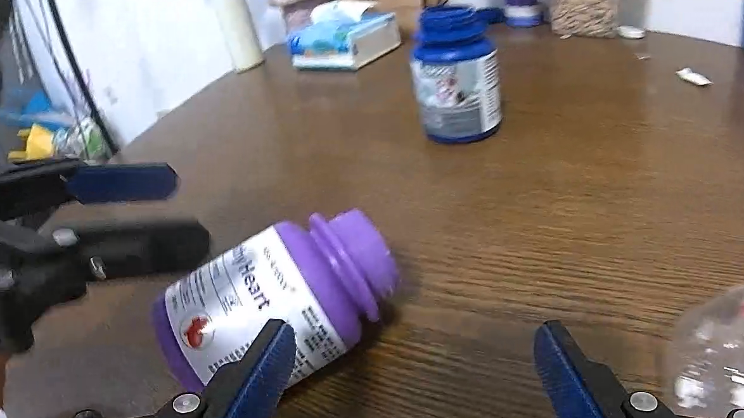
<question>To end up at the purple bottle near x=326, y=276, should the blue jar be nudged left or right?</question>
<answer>left</answer>
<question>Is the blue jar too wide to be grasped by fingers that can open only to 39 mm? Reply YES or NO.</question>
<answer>YES</answer>
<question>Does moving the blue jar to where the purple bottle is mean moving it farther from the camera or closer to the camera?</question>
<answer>closer</answer>
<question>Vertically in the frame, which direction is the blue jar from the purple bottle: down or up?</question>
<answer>up</answer>
